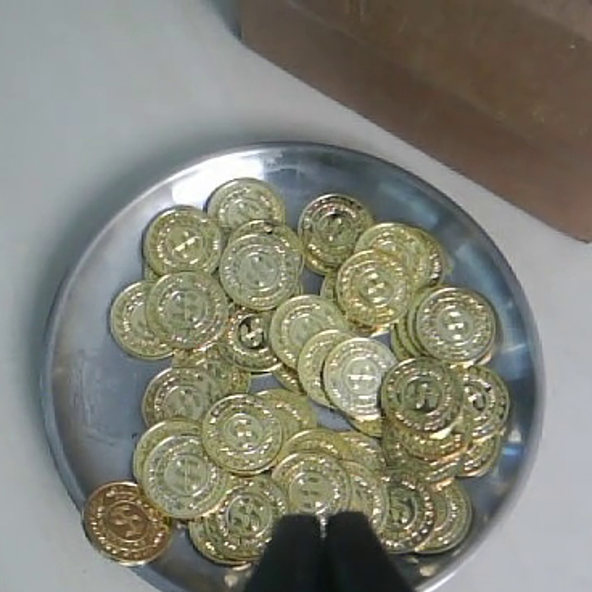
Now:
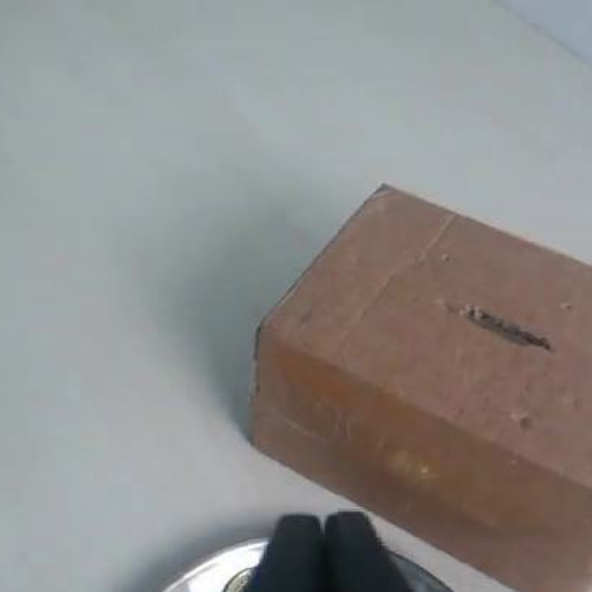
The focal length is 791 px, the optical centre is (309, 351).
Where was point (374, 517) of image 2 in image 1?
[377, 132]
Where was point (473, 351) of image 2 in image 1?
out of view
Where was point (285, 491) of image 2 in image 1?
[279, 98]
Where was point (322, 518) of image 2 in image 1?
[321, 129]
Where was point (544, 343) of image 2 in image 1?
out of view
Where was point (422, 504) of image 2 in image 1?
[442, 111]
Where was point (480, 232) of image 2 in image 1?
out of view
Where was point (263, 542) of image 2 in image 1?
[251, 151]
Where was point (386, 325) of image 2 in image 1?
out of view
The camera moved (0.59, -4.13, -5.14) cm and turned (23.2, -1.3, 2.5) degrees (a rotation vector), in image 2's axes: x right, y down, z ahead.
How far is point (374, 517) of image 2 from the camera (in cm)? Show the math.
Match in image 1: (377, 132)
Lens distortion: small
With the camera's turn undone = (377, 132) rotated by (-23.2, 1.3, -2.5) degrees = (391, 455)
Disparity in y = 455 - 517 = -62 px
Pixels from centre = 455 - 351 = 104 px
Depth = (focal length · move down - pixels from centre · move ahead) / disparity = (791 · (-4.13) - 104 · (-5.14)) / (-62) = (-3266.83 - (-534.56)) / (-62) = -2732.27 / (-62) = 44.1 cm
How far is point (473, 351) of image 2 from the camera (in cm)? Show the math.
Match in image 1: out of view, so can't triangulate
Depth ≈ 37.8 cm
